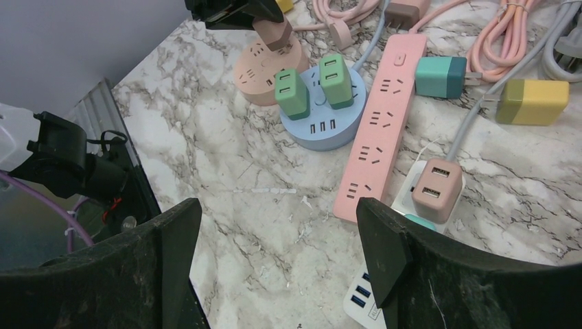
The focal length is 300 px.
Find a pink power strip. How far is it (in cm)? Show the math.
Position in the image: (377, 143)
Edge pixels: (361, 120), (401, 132)
Size in the image = √((401 - 361)² + (132 - 120)²) = 42 px
Physical size ≈ 4.5 cm
Distance from the camera = focal length × physical size / size in the image = 300 × 4.5 / 42 = 32.1 cm
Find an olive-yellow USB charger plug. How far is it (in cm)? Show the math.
Position in the image: (530, 103)
Edge pixels: (524, 125), (526, 79)
Size in the image = √((526 - 524)² + (125 - 79)²) = 46 px
Physical size ≈ 4.2 cm
Distance from the camera = focal length × physical size / size in the image = 300 × 4.2 / 46 = 27.4 cm
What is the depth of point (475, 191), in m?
0.281
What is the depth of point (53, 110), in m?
0.624
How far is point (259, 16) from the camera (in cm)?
33.1
